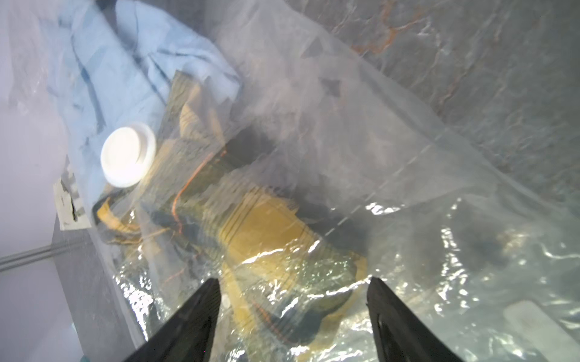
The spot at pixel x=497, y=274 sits 118 mm from the camera.
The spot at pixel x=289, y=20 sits 167 mm from the camera.
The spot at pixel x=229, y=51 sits 197 mm from the camera.
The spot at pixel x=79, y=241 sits 499 mm from the camera.
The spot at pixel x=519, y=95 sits 107 mm from the camera.
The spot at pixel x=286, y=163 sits 181 mm from the camera.
